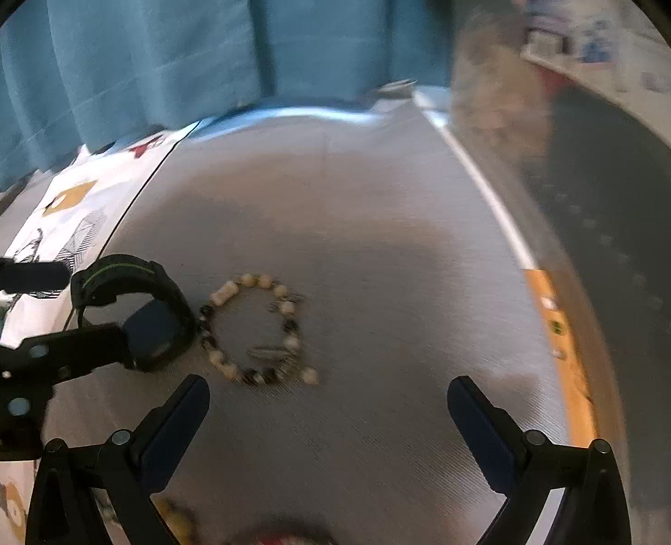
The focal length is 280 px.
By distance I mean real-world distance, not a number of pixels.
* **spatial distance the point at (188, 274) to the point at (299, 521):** 15.8 cm.
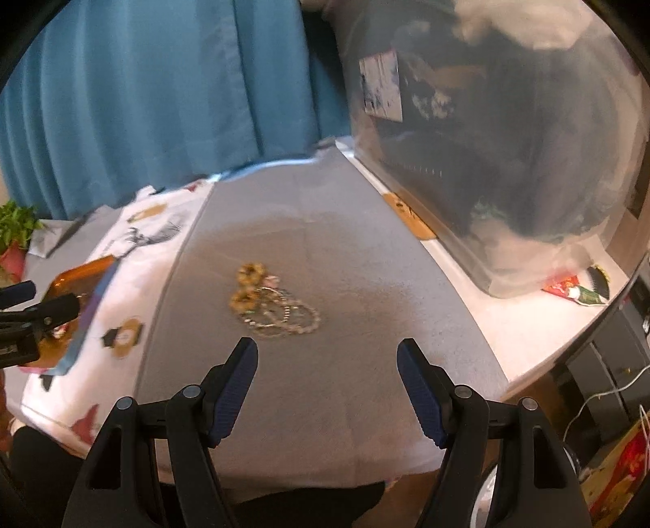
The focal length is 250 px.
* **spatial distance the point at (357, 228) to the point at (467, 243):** 14.9 cm.
